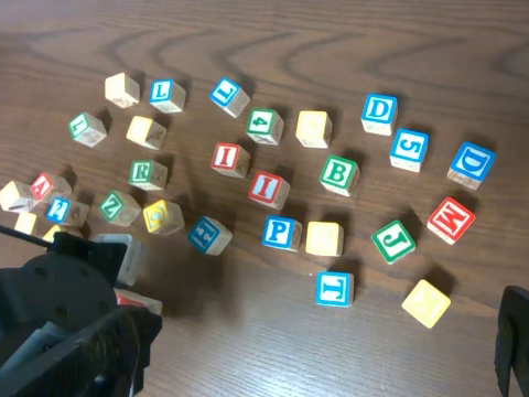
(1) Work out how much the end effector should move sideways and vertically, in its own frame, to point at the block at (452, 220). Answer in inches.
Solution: 5.1 to the right; 3.1 down
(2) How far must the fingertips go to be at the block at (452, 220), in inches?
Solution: 10.1
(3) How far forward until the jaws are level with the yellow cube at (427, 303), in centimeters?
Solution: 16.9
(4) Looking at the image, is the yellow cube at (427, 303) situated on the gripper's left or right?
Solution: right
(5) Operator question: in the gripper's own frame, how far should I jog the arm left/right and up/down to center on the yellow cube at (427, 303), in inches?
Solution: 4.1 to the right; 5.5 down
